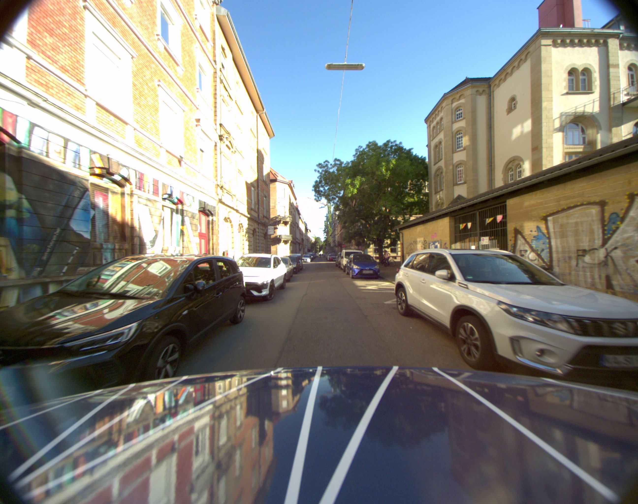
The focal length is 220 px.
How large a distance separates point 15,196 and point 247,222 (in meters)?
13.6

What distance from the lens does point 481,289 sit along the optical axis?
13.9 ft

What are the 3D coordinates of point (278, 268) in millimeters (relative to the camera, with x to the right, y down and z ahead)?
(-1757, 612, 9497)

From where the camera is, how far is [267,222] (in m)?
23.7

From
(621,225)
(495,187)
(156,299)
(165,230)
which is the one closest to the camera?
(156,299)

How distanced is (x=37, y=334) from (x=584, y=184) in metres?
10.0

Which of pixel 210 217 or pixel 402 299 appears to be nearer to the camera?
pixel 402 299

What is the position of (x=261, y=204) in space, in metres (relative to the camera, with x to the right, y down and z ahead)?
(-5.73, -4.91, 21.95)

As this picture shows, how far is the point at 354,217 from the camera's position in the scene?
1010 inches

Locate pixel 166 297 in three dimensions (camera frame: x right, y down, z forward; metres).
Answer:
(-1.99, 0.56, 2.90)

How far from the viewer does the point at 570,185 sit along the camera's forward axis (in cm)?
582

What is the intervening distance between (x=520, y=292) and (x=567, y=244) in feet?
14.9

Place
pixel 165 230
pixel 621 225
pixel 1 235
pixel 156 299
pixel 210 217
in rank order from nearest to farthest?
pixel 156 299 < pixel 1 235 < pixel 621 225 < pixel 165 230 < pixel 210 217

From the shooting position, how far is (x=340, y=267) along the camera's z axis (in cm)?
2159

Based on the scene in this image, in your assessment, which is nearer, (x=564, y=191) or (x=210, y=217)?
(x=564, y=191)

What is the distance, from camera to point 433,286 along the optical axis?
389cm

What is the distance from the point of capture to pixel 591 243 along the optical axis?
5.36 metres

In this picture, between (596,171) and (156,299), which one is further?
(596,171)

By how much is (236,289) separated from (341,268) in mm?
17100

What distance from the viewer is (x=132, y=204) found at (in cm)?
705

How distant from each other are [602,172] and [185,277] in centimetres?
901

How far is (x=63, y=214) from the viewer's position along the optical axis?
5.17 metres

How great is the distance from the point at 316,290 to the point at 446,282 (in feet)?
23.6
